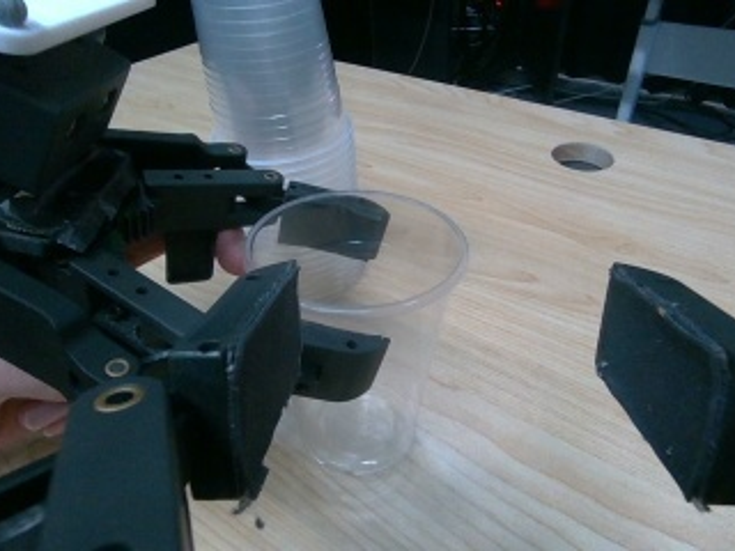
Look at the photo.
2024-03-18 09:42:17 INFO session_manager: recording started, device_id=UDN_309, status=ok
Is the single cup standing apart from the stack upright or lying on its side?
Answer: It is upright.
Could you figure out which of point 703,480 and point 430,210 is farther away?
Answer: Point 430,210
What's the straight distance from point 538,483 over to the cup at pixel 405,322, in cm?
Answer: 10.5 cm
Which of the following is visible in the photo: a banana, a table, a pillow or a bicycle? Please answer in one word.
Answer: Table
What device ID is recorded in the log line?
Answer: The device ID recorded in the log line is UDN_309.
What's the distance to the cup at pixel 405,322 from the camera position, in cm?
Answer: 15.1 cm
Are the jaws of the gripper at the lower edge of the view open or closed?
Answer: They are open.
